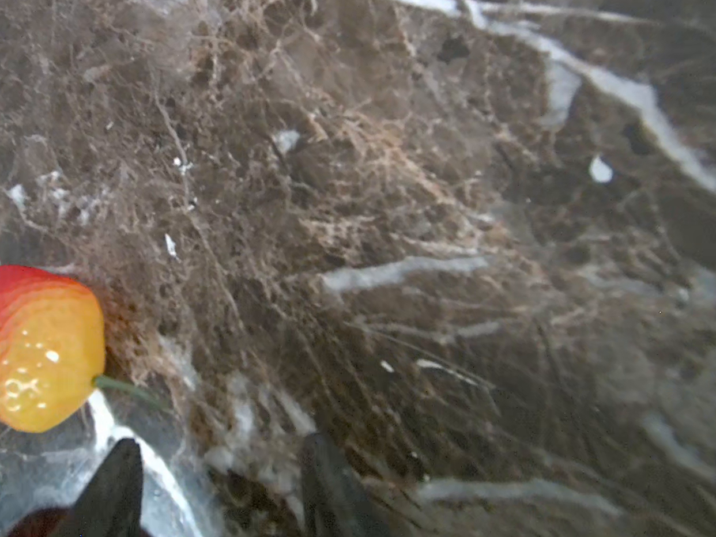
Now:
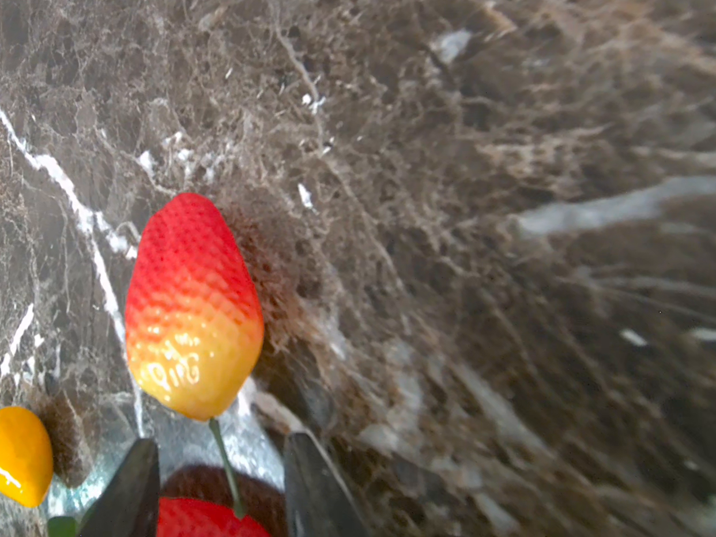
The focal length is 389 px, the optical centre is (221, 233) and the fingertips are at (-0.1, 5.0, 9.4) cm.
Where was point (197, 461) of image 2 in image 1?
[49, 502]
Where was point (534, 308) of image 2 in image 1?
[330, 345]
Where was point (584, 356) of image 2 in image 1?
[359, 381]
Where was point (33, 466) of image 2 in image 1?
out of view
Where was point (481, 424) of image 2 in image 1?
[292, 439]
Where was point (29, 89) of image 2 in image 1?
out of view
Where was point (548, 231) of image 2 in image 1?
[340, 288]
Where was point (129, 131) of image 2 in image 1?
[2, 161]
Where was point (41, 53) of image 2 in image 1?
out of view
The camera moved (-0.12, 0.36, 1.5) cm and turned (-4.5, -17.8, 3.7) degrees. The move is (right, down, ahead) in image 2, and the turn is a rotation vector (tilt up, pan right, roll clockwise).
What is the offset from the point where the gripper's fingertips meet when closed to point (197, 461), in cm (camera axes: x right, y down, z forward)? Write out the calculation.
Match in image 1: (49, 502)
Lens distortion: small
Corrected for the turn = (49, 502) rotated by (4.5, 17.8, -3.7) degrees = (199, 447)
Shift in y = 447 - 461 = -14 px
Pixels from centre = 447 - 233 = 214 px
Depth = (focal length × move down - pixels from centre × move ahead) / shift = (389 × 0.36 - 214 × 1.5) / (-14) = (140.04 - 321) / (-14) = -180.96 / (-14) = 12.9 cm
Right of the camera ≈ -0.8 cm
Down from the camera ≈ 7.1 cm
From the fingertips = (right, down, depth) - fingertips = (-0.8, 7.1, 12.9) - (-0.1, 5.0, 9.4) = (-0.7, 2.1, 3.5) cm
If I closed now, would that point be between the fingertips? no
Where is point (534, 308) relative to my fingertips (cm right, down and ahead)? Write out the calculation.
Match in image 1: (330, 345)
Lens distortion: small
Corrected for the turn = (330, 345) rotated by (4.5, 17.8, -3.7) degrees = (481, 315)
Shift in x = 481 - 534 = -53 px
Pixels from centre = 481 - 221 = 260 px
Depth = (focal length × move right - pixels from centre × move ahead) / shift = (389 × (-0.12) - 260 × 1.5) / (-53) = (-46.68 - 390) / (-53) = -436.68 / (-53) = 8.2 cm
Right of the camera = (x - centre x) × depth / focal length = (534 - 221) × 8.2 / 389 = 6.6 cm
Down from the camera = (y - centre y) × depth / focal length = (308 - 233) × 8.2 / 389 = 1.6 cm
From the fingertips = (right, down, depth) - fingertips = (6.6, 1.6, 8.2) - (-0.1, 5.0, 9.4) = (6.7, -3.4, -1.2) cm
If I closed now, would that point be between the fingertips? no
